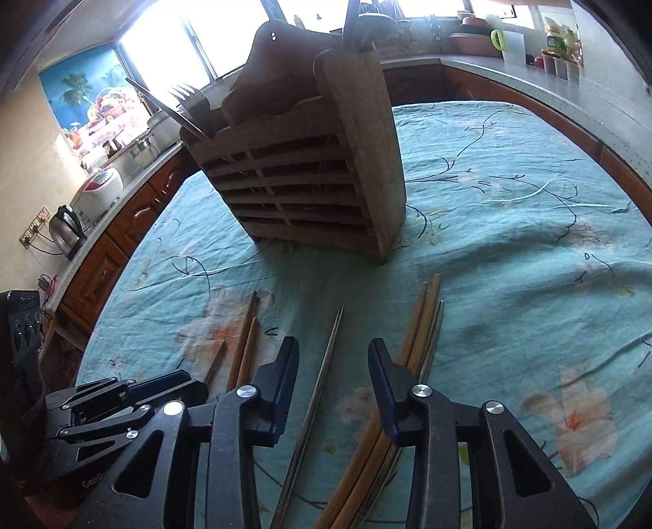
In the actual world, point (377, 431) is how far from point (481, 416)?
about 5.9 centimeters
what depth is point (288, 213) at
about 17.8 centimeters
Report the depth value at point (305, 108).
about 10.0 centimeters
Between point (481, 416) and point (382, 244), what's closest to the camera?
point (481, 416)
